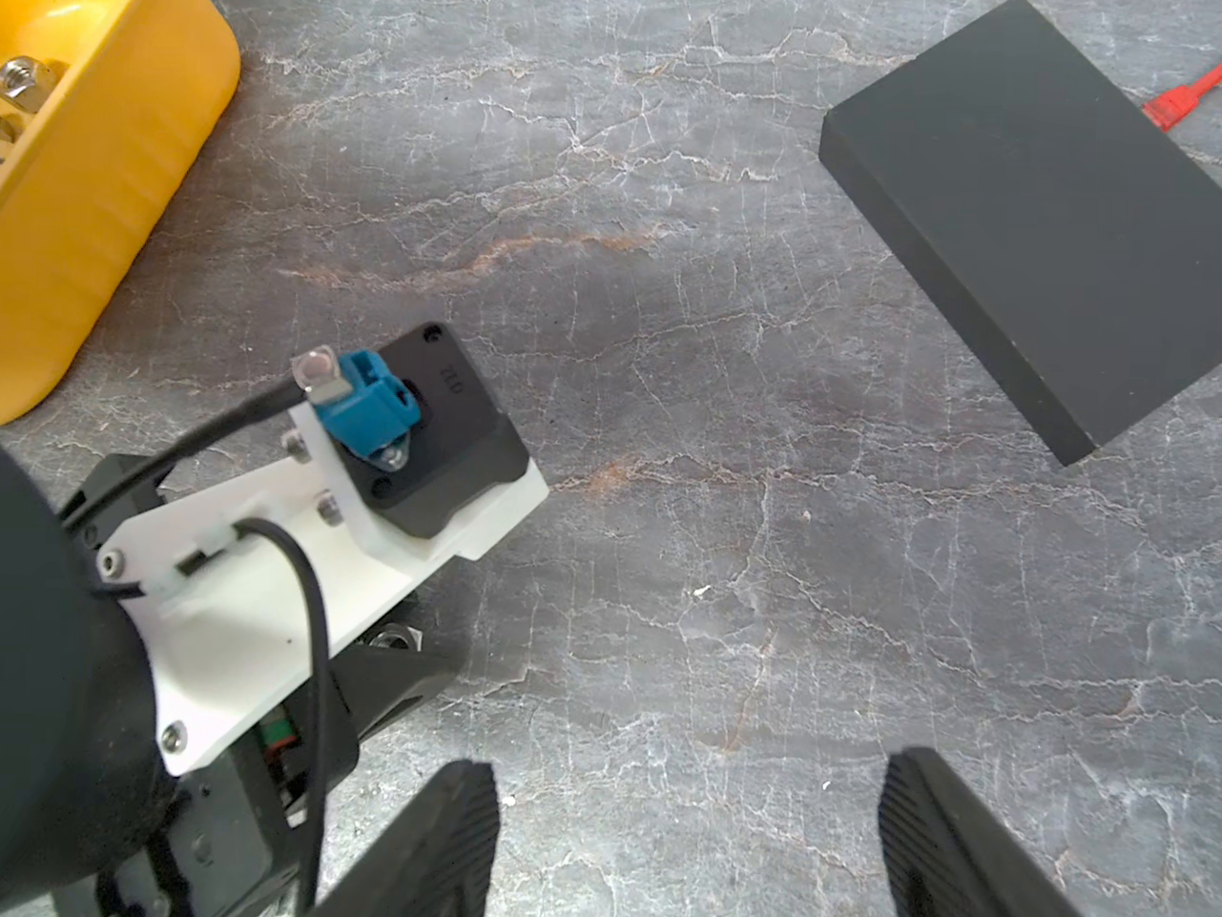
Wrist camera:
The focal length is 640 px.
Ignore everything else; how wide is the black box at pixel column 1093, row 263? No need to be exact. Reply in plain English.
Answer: 4 in, roughly.
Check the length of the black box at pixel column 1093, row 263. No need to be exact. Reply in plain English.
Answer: Around 6 in, longest side.
